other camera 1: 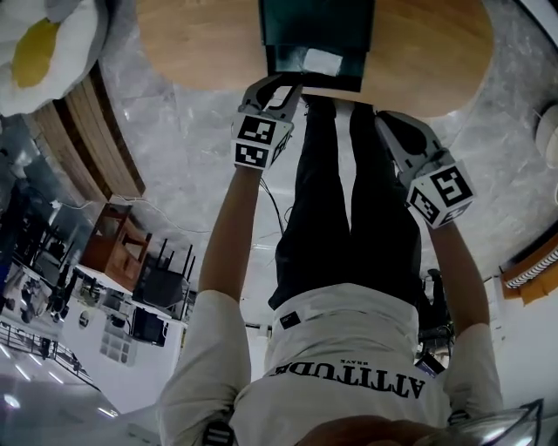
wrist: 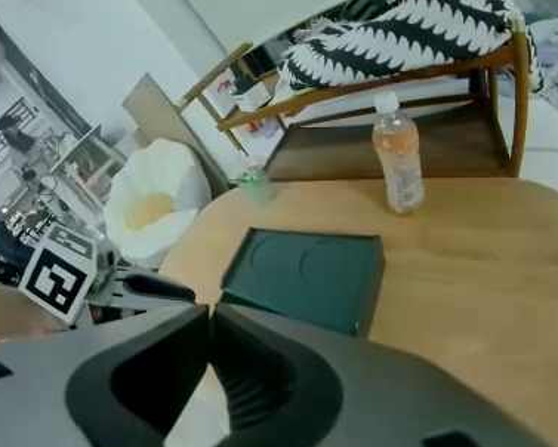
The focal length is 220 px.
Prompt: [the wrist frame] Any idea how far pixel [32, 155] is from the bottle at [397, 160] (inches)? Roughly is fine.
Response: 109

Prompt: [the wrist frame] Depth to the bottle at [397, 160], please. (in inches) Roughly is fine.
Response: 13

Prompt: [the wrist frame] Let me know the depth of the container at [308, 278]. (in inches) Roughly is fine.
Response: 14

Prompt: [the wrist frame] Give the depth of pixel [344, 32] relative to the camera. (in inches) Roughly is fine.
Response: 15

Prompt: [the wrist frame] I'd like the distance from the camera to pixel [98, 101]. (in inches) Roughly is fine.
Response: 57

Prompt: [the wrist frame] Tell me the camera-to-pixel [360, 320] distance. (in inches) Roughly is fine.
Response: 11

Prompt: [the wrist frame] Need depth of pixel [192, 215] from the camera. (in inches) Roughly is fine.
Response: 47

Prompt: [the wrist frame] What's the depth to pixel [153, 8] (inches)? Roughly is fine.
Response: 23

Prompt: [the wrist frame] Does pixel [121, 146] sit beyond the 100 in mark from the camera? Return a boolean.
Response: false

